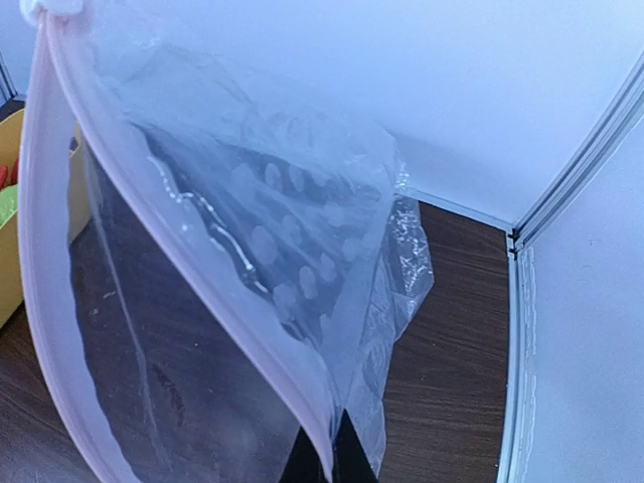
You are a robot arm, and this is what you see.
range to point <394, 419> ... 0.309 meters
farther from viewpoint point <619, 270> vs point <288, 51> ... point <288, 51>
closer to viewer point <347, 456> vs point <526, 127> ... point <347, 456>
est. distance point <619, 270> to point <492, 297> ... 0.172 meters
point <492, 297> camera range ... 0.409 meters
range to point <524, 32> ... 0.290 meters
point <347, 456>–point <394, 419> distance ... 0.286 meters
measured distance point <524, 32> to point <526, 127> ... 0.128 meters
